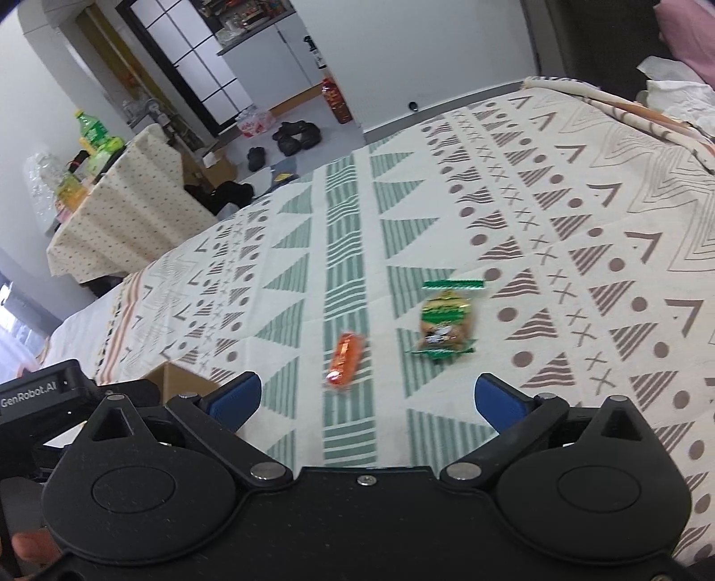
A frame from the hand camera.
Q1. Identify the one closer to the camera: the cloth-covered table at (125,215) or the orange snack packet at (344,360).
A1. the orange snack packet

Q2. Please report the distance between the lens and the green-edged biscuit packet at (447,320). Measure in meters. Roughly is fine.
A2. It's roughly 0.28 m from the lens.

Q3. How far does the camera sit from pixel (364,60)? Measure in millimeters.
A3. 1199 mm from the camera.

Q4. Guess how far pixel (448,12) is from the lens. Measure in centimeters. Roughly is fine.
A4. It's 99 cm away.

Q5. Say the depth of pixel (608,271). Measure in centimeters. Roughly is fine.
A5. That's 25 cm.

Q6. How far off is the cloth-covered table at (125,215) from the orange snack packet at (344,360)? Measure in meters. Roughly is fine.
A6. Roughly 0.84 m.

